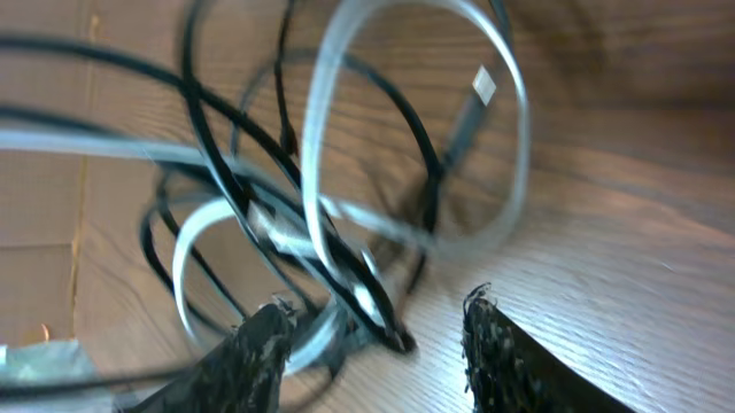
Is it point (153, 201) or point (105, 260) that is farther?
point (105, 260)

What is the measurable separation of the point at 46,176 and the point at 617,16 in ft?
3.063

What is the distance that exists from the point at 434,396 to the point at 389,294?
0.215 feet

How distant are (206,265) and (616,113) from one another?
0.394 m

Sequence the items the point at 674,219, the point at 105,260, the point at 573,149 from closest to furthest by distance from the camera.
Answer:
1. the point at 674,219
2. the point at 573,149
3. the point at 105,260

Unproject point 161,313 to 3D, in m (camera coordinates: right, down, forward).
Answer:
(-0.271, 0.146, 0.494)

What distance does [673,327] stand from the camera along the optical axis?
150 millimetres

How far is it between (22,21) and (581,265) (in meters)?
0.937

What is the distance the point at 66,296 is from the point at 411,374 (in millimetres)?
882

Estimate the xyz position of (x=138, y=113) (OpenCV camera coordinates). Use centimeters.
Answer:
(-34.4, -14.0, 56.3)

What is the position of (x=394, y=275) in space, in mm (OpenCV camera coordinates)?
(20, 46, 243)

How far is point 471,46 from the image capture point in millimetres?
211

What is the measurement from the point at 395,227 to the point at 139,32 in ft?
1.858

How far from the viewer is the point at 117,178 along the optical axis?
62.5cm

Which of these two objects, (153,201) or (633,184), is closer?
(633,184)

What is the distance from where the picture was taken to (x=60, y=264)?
777mm

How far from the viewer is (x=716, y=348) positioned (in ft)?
0.467

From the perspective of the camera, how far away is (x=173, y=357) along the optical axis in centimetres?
46.5

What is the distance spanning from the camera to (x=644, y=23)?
0.158 meters

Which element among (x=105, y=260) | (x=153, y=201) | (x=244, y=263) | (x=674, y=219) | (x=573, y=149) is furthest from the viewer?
(x=105, y=260)

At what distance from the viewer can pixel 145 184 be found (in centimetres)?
54.0

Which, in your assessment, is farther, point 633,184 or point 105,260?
point 105,260

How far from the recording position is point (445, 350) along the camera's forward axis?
0.218 metres
